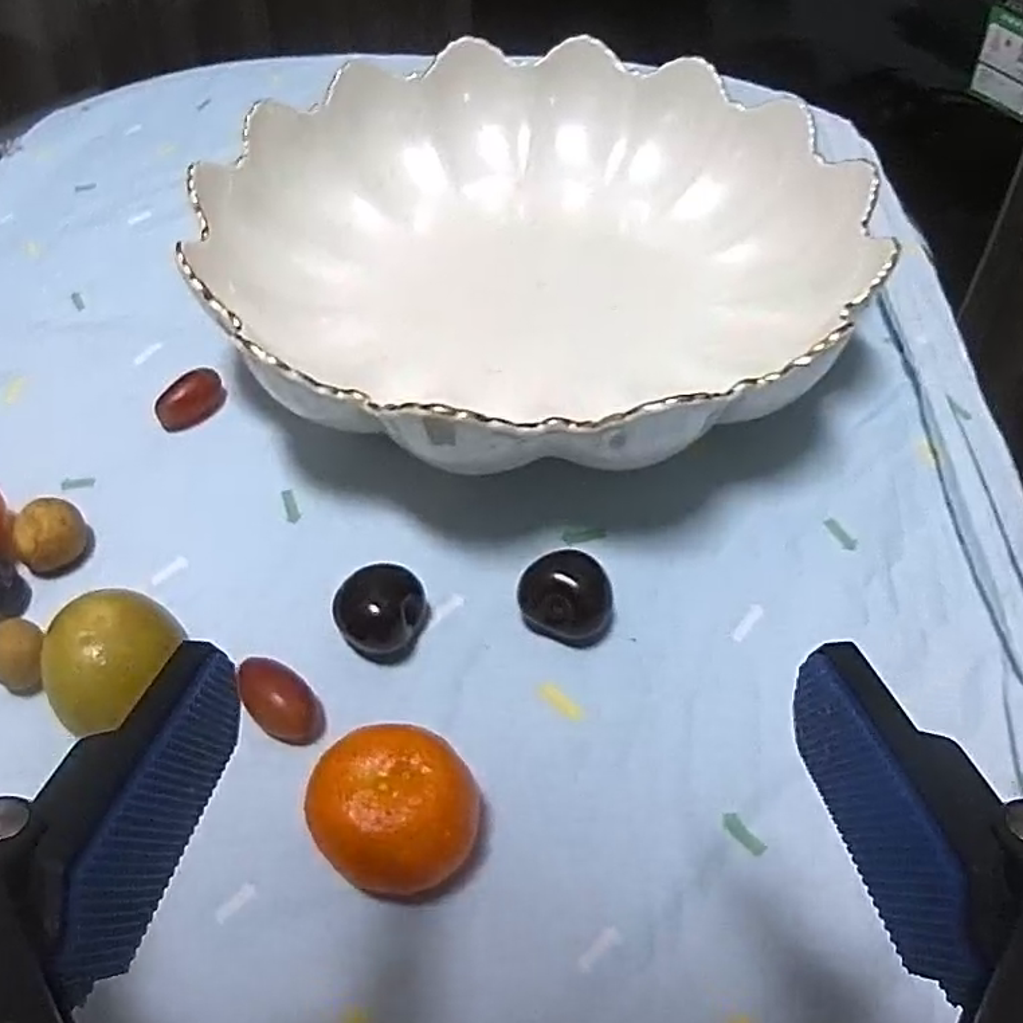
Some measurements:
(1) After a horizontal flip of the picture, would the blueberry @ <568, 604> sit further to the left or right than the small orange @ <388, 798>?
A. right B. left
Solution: B.
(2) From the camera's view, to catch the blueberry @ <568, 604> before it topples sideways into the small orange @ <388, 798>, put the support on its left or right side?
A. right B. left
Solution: B.
